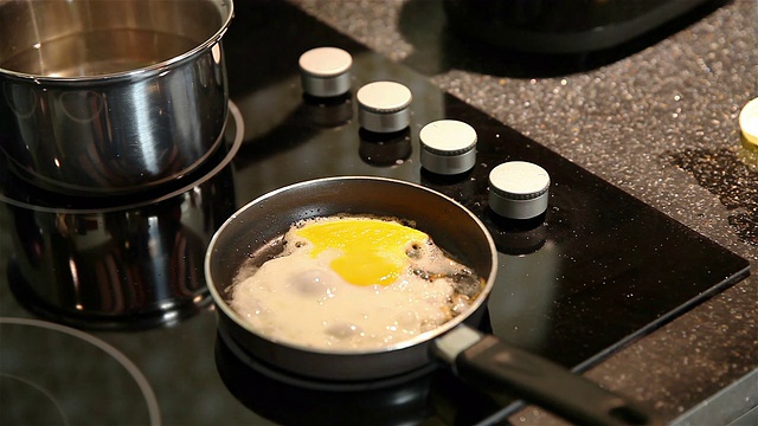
Comparing the spot at pixel (751,33) and the cooking egg @ (353,285), the more distant object is the spot at pixel (751,33).
Comparing the spot at pixel (595,363) and the spot at pixel (520,56), the more distant object is the spot at pixel (520,56).
The spot at pixel (26,251) appears at a camera distance of 98.0 cm.
In the real scene, the spot at pixel (751,33) and the cooking egg @ (353,285) are separated by 51.0 cm, point to point.
